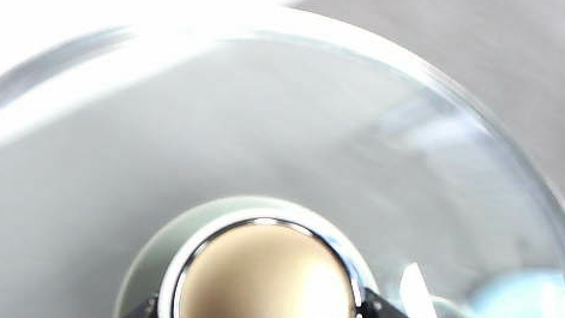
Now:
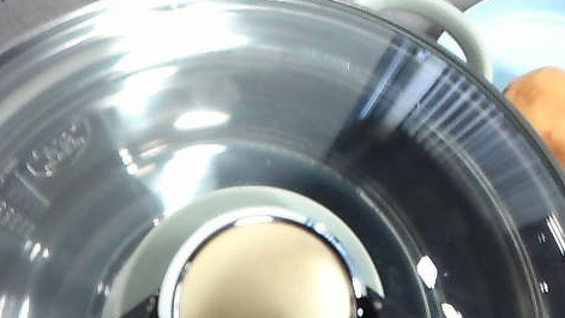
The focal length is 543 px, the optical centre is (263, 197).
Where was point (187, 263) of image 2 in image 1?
moved
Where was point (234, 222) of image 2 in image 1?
moved
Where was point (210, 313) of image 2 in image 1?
moved
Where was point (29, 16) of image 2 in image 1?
hidden
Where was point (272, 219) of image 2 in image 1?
moved
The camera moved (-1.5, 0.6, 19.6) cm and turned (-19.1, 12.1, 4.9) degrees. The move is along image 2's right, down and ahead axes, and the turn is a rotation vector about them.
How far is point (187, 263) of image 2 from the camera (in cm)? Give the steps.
Match in image 1: it moved, so can't triangulate
Depth by eye ≈ 10.9 cm
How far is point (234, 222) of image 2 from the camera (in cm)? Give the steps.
Match in image 1: it moved, so can't triangulate
Depth by eye ≈ 11.2 cm
